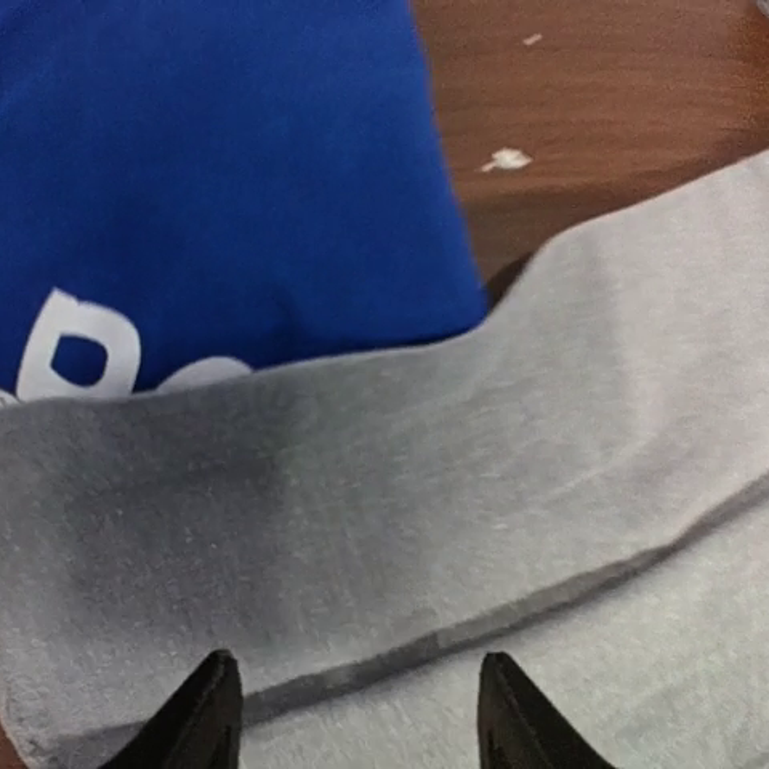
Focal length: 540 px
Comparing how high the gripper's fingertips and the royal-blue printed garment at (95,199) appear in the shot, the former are lower.
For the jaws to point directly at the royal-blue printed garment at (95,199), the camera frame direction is up.
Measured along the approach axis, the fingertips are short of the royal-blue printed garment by 5.2 centimetres.
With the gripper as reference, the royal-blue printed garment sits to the left.
